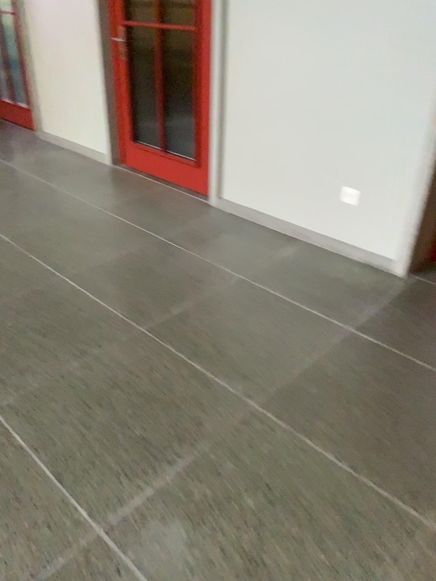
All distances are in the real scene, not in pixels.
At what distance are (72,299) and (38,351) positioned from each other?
0.42m

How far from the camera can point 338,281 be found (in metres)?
2.61

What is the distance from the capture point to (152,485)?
1.50 m

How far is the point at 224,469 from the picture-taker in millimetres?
1559

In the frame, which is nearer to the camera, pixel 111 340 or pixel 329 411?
pixel 329 411

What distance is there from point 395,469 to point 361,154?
1.67 meters

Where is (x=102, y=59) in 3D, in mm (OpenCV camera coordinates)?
(-925, -1814, 3875)

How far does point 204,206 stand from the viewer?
3.50 meters

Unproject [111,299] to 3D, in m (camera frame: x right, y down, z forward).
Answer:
(-0.53, 0.08, 2.41)

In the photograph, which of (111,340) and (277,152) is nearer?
(111,340)

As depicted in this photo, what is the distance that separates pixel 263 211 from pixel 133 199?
39.7 inches

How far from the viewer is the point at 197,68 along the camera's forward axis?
10.8 ft

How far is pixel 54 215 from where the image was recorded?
330cm

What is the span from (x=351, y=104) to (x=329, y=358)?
54.1 inches

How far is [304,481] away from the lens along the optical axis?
153 cm

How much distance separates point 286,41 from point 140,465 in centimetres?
232

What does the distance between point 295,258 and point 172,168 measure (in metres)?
1.48

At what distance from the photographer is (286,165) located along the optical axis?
9.77 feet

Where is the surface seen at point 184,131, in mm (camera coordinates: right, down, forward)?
(-289, -1330, 4195)

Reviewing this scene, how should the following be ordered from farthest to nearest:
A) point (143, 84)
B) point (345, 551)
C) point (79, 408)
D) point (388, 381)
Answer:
point (143, 84), point (388, 381), point (79, 408), point (345, 551)

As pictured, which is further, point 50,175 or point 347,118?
point 50,175

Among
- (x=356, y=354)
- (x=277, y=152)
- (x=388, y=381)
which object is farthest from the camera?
(x=277, y=152)

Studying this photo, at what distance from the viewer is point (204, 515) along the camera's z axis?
1.41m
